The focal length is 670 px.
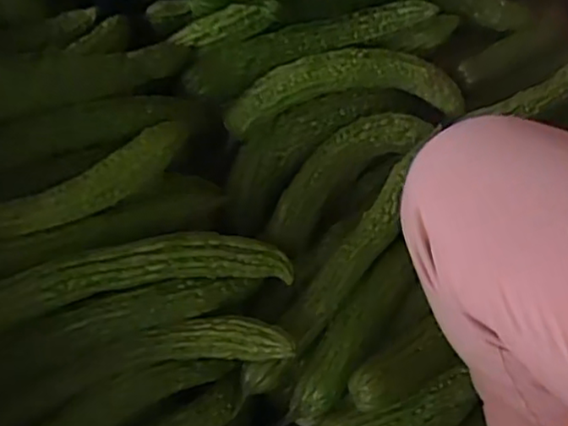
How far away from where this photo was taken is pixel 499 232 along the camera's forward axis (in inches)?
16.95

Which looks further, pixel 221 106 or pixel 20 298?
pixel 221 106

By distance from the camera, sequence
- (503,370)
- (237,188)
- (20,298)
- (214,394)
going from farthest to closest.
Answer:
(237,188) → (214,394) → (20,298) → (503,370)

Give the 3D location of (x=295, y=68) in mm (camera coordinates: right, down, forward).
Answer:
(14, -142, 693)

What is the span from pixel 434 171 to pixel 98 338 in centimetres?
32.1

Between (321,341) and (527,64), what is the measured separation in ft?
1.277

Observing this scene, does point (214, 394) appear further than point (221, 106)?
No

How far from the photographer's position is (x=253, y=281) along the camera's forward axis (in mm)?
624

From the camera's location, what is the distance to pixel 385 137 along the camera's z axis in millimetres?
676

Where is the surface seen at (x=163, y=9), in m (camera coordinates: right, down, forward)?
(-0.124, -0.216, 0.780)

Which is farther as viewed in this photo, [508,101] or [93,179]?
[508,101]

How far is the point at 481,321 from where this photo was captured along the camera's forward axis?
0.425 meters

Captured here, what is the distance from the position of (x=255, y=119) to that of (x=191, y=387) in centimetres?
27.2

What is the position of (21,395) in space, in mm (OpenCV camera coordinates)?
(-215, 153, 587)

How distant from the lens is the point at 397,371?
1.796 ft

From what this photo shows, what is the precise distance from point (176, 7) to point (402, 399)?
0.480 meters

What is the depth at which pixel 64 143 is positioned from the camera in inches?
25.37

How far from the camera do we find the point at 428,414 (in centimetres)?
57.8

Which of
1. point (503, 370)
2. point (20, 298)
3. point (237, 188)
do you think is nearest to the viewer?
point (503, 370)

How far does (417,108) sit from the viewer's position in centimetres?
71.0

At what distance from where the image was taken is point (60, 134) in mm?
640

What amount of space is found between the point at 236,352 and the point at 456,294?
0.233m

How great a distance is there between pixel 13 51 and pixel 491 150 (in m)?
0.530
